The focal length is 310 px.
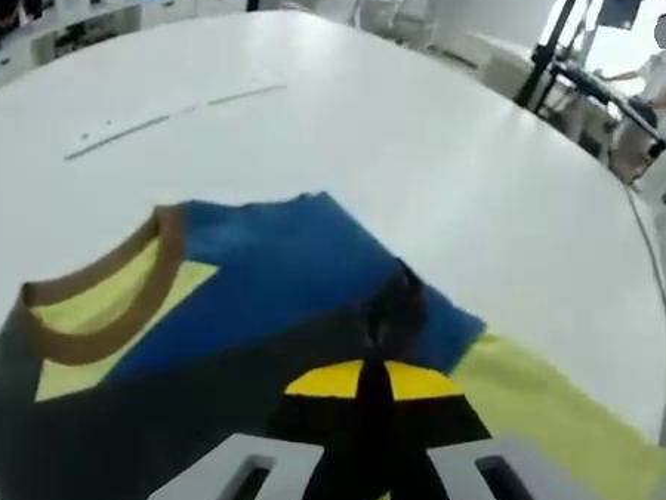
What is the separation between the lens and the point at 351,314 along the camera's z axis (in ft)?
0.546

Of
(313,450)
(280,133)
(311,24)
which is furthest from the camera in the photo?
(311,24)

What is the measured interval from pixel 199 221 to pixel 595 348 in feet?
1.020

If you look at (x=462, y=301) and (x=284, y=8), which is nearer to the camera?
(x=462, y=301)

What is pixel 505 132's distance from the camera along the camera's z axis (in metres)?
0.405

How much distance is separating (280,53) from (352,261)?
1.509ft

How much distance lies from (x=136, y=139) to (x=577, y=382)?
43.4 centimetres

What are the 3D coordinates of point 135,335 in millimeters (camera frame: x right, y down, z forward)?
(-109, 47, 142)

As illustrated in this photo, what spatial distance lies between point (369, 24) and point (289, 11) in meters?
2.504

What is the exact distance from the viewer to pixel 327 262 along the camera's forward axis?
0.625 ft

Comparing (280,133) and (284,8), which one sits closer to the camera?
(280,133)

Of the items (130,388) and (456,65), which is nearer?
(130,388)

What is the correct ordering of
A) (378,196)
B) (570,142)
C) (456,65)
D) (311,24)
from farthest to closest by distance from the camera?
(456,65)
(311,24)
(570,142)
(378,196)

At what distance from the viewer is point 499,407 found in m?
0.144

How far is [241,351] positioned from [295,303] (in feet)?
0.130

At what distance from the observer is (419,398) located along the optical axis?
83mm

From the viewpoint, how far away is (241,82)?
0.367 meters

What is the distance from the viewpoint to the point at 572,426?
13.3cm

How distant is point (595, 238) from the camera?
0.267m

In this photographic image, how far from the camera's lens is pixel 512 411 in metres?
0.142

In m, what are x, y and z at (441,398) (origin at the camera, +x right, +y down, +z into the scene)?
(0.031, 0.045, 0.082)

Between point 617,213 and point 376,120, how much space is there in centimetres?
38.7

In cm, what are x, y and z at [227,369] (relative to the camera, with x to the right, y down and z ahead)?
(-5.3, 5.9, 14.1)
